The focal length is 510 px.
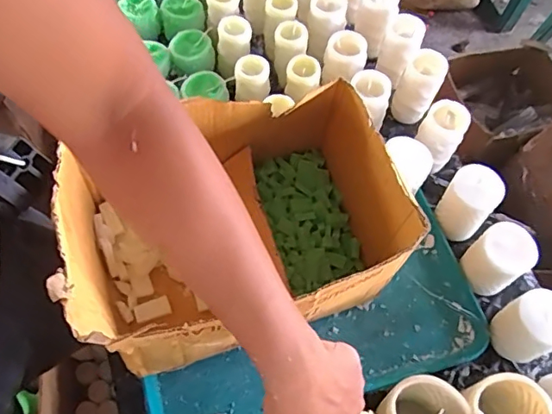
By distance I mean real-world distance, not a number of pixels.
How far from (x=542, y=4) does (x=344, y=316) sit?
1.74m

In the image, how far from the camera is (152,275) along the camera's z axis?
0.65m

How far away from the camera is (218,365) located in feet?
2.06

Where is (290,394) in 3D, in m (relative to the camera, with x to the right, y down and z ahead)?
(0.011, 0.143, 0.387)

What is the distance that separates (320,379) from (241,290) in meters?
0.10

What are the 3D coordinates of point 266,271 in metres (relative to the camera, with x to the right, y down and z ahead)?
(-0.007, 0.048, 0.380)

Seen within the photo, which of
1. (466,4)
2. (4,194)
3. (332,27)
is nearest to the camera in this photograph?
(4,194)

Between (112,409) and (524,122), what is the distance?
52.47 inches

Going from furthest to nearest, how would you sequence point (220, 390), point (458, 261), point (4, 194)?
point (458, 261), point (220, 390), point (4, 194)

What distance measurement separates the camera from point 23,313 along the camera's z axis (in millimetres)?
569

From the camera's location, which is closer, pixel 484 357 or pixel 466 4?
pixel 484 357

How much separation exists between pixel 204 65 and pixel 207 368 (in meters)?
0.47

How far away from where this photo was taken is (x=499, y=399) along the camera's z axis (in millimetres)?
573

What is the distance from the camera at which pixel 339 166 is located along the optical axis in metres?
0.68

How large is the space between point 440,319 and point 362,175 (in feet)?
0.73

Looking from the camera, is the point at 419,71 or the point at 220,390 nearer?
the point at 220,390

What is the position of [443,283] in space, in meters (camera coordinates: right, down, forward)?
(0.230, 0.105, 0.697)

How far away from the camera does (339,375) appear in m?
0.42

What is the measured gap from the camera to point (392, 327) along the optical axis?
66.5cm

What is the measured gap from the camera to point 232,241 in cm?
35.8

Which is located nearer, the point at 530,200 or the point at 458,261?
the point at 458,261

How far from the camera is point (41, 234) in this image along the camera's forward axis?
0.59m

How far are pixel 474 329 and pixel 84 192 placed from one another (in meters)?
0.52
